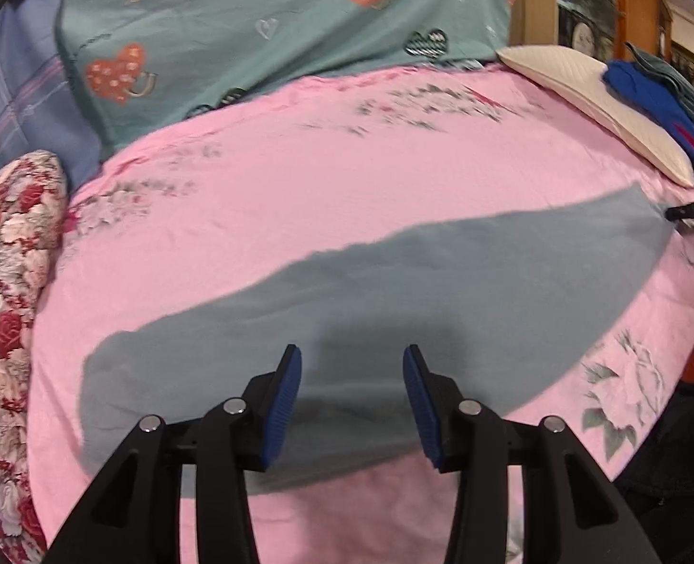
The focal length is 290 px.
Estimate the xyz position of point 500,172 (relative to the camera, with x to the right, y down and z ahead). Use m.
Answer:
(0.191, -0.135, 0.310)

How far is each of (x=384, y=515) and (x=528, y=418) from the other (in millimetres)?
102

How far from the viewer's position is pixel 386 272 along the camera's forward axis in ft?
0.756

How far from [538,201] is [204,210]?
0.396 meters

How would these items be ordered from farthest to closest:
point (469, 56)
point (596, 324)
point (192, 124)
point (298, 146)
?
point (469, 56)
point (192, 124)
point (298, 146)
point (596, 324)

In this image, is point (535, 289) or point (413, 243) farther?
point (413, 243)

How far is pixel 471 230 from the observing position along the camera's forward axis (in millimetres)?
245

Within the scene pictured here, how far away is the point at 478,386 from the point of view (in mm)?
163

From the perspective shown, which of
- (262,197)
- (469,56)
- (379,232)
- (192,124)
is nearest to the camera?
(379,232)

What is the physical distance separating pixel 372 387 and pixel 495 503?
0.134 m

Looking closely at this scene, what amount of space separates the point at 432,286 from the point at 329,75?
1.888ft

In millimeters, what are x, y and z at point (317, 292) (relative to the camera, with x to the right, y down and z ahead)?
(-23, 8, 226)

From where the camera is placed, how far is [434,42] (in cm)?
57.6

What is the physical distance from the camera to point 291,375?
4.11 inches

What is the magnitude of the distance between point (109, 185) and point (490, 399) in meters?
0.675

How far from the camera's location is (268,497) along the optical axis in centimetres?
13.4

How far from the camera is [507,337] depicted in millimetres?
179

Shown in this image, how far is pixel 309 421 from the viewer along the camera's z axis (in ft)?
0.540

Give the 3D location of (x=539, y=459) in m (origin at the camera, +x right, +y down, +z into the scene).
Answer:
(0.052, 0.049, 0.056)

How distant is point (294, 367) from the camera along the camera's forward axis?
4.43 inches

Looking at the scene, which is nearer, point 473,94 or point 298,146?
point 298,146

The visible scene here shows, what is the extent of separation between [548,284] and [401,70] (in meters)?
0.622

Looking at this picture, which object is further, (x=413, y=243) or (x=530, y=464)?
(x=413, y=243)
